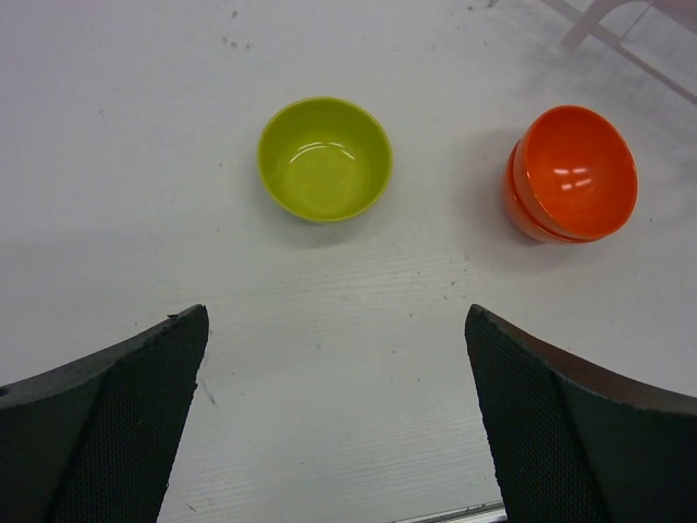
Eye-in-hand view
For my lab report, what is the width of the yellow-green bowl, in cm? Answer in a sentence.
Edge to edge, the yellow-green bowl spans 11.3 cm.
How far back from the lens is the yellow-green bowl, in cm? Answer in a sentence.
The distance between the lens and the yellow-green bowl is 39.3 cm.
